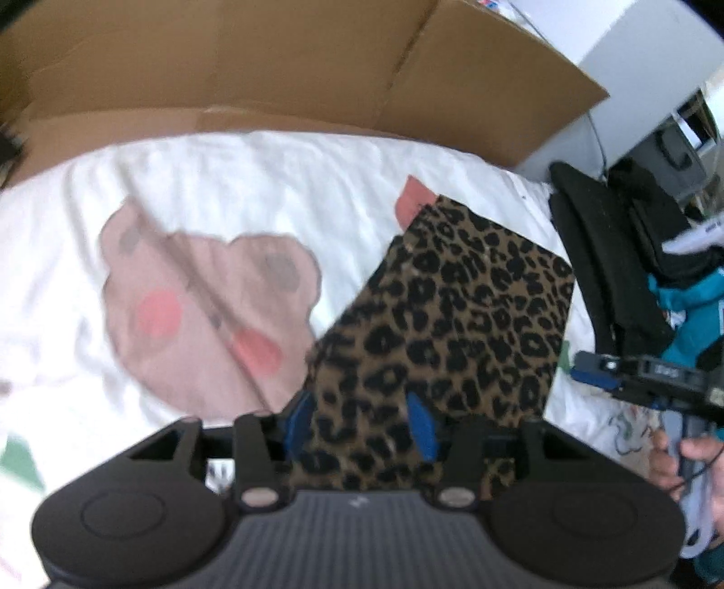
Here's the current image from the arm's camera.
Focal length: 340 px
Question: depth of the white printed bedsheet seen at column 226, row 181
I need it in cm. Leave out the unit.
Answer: 25

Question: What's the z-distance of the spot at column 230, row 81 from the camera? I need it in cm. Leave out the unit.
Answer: 29

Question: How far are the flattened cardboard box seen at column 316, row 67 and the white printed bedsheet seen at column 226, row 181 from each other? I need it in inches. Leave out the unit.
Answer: 7

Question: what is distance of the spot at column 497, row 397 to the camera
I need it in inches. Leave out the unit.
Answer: 10

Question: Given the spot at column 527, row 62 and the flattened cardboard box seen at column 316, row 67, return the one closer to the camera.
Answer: spot at column 527, row 62

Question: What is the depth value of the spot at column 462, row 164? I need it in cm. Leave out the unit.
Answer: 35

